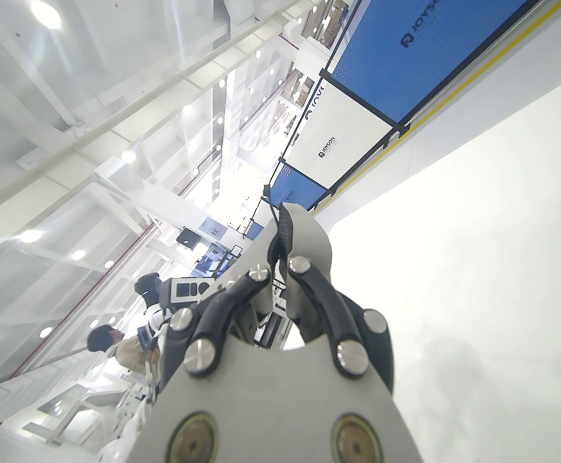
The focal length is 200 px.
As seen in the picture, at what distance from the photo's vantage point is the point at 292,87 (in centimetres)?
599.9

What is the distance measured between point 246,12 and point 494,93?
5.207 metres

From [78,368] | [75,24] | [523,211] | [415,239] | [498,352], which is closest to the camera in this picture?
[498,352]

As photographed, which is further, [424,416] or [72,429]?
[72,429]

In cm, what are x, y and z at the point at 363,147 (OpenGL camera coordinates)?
(82.4, 82.3, -231.1)

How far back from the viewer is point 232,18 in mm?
4024

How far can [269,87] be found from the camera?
5.907 meters

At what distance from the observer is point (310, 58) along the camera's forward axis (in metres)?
4.630

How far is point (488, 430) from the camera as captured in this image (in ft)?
0.548

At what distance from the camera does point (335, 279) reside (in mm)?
556

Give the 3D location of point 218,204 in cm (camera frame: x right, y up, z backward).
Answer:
(-218.7, 36.7, -560.8)

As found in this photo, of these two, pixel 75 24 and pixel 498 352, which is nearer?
pixel 498 352

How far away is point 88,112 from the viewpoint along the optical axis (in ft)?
8.663

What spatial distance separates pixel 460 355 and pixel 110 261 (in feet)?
18.494

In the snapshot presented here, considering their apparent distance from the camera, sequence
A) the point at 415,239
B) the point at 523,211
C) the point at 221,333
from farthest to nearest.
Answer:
the point at 415,239 → the point at 523,211 → the point at 221,333

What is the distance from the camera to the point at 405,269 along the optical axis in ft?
1.142

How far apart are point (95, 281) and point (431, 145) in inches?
234.89

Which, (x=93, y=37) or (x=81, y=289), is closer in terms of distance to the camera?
(x=93, y=37)

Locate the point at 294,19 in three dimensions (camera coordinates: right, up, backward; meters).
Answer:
(0.007, 4.843, -4.797)

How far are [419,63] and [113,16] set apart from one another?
11.696 ft

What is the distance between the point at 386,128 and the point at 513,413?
2340 millimetres

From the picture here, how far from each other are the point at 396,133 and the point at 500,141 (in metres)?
2.192

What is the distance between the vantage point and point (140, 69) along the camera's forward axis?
298.7cm
